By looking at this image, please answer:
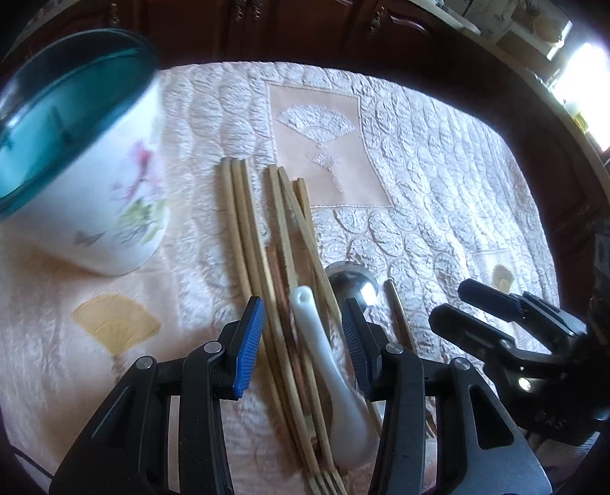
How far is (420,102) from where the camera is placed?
0.239 metres

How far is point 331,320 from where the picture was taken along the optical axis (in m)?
0.155

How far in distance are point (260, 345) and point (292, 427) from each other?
0.196 feet

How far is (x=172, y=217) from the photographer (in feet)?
0.520

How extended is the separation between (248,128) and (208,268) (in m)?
0.127

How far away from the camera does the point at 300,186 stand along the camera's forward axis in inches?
7.44

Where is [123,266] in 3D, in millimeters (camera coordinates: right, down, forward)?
(-119, 11, 123)

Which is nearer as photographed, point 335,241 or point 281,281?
point 281,281

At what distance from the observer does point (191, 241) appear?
0.155 m

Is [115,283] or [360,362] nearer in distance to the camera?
[360,362]

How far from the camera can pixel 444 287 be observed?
0.187 meters

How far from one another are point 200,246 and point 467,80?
3.306 feet

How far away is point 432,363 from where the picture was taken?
0.234 ft

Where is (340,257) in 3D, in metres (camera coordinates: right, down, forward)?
(0.029, 0.006, 0.176)

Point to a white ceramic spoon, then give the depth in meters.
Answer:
(328, 377), 0.129 meters

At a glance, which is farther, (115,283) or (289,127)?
(289,127)

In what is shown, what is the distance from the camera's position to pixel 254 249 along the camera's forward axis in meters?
0.161

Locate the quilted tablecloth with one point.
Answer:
(439, 183)

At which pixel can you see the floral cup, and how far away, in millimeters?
(111, 190), 70 millimeters

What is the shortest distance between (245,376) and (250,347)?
15 mm
